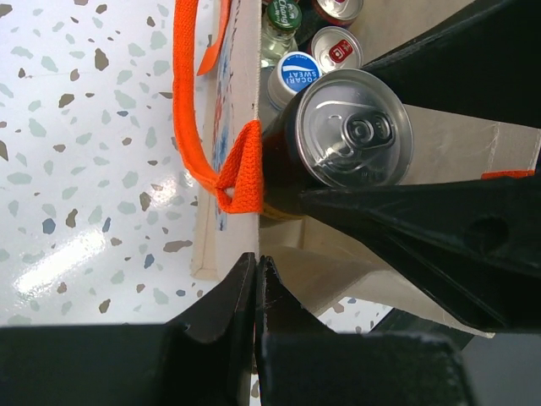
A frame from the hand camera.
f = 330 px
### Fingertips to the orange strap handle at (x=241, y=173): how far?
approx. 4.0 centimetres

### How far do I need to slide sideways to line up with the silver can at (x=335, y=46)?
6.3 centimetres to the right

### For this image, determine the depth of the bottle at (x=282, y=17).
approx. 24.7 centimetres

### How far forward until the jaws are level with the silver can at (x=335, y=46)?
approx. 22.2 centimetres

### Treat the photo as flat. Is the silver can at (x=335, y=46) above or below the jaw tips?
above

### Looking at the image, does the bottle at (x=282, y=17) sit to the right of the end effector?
yes

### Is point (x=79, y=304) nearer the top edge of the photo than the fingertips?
no

